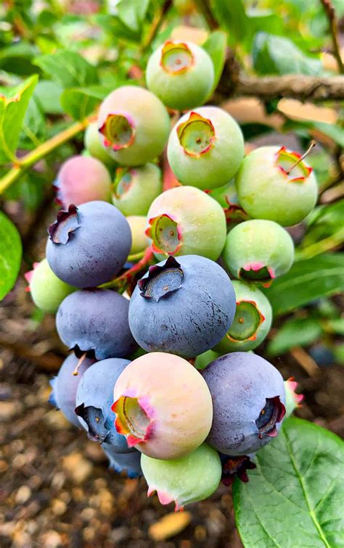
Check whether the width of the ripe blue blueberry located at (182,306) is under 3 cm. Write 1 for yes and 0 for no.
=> 1
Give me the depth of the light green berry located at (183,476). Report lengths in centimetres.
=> 10.4
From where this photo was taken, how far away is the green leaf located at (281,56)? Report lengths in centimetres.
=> 18.8
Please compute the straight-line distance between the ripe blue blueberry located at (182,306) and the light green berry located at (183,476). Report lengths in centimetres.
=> 2.6
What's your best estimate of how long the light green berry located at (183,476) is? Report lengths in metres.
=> 0.011
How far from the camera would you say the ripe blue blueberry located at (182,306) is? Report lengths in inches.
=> 3.9
